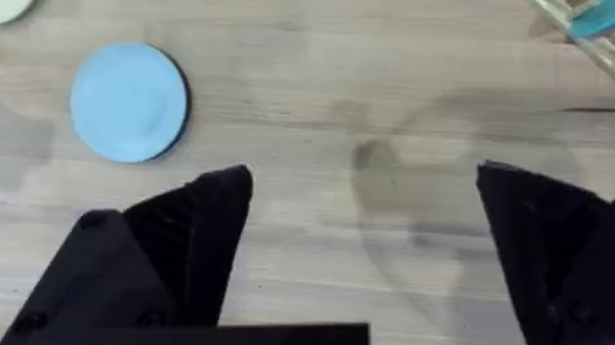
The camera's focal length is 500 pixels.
> Compute the depth of the light blue plate at column 128, row 99 in camera coordinates. Give it in meters. Number only.
0.492
> Find the real distance, not the image one, between the point at column 399, row 193 and the light blue plate at column 128, row 99. Give it in meters. Number only.
0.272
> How far back from the lens is the point at column 184, row 122 in meters? Number only.
0.486
> Looking at this photo, would you say the point at column 40, row 219 is nearer to the camera than the point at column 479, row 45? Return a boolean.
false
> At what distance from the camera does the point at column 578, row 146 appear in meters? Number only.
0.420
> Is the gap between the camera and the point at column 399, row 193 smaller than 0.6 m? Return a boolean.
true
> Can you tell if the point at column 436, row 232 is more than 0.2 m away from the camera? Return a boolean.
true
